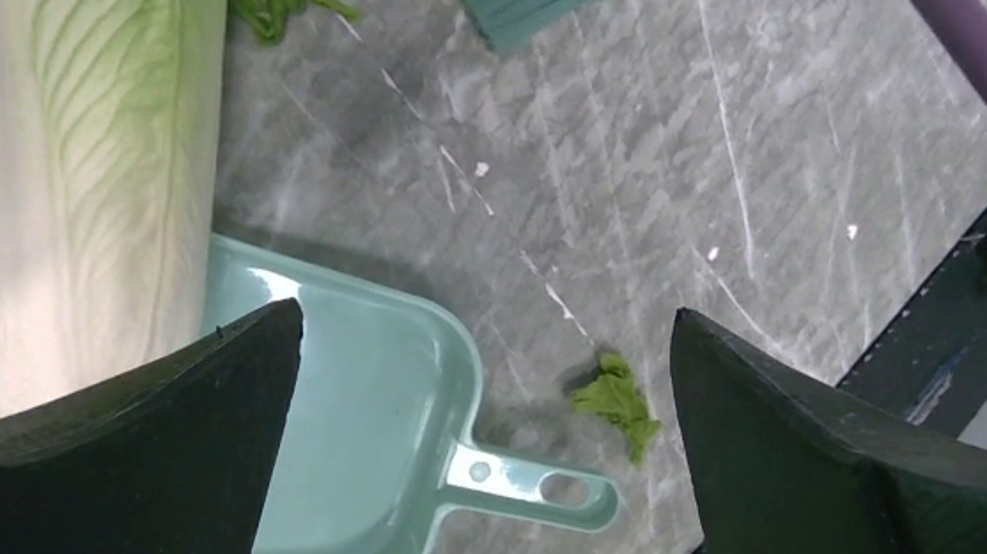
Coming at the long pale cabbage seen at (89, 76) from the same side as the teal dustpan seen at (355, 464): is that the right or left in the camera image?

right

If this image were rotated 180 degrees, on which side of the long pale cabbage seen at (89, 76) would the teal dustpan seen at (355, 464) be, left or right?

left

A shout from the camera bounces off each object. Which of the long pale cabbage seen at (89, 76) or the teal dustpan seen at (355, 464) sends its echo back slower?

the teal dustpan

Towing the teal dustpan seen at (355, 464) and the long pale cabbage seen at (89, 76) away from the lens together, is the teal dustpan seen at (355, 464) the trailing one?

no

